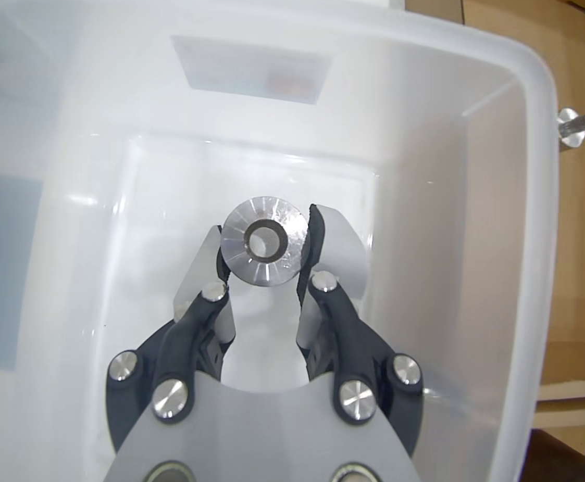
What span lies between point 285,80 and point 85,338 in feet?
0.615

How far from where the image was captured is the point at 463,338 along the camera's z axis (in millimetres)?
95

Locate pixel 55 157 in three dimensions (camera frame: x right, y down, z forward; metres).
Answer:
(-0.140, -0.049, 0.131)

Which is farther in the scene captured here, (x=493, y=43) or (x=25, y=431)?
(x=25, y=431)

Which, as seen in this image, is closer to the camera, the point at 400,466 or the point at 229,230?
the point at 400,466

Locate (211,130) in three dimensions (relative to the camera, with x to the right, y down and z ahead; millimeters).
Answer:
(-52, -70, 151)

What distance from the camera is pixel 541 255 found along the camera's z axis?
76 millimetres

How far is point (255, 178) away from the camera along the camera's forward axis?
0.163 m

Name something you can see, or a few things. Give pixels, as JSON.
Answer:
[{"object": "bolt", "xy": [577, 126]}, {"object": "clear plastic bin", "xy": [534, 182]}]

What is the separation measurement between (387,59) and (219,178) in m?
0.114

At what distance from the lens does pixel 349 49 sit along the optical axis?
8.1 centimetres

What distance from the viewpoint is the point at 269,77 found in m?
0.098

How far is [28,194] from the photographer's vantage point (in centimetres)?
13.3

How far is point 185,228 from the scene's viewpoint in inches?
6.19

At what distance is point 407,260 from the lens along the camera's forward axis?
140 mm

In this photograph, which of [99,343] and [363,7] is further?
[99,343]

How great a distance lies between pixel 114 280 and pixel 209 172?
0.301ft
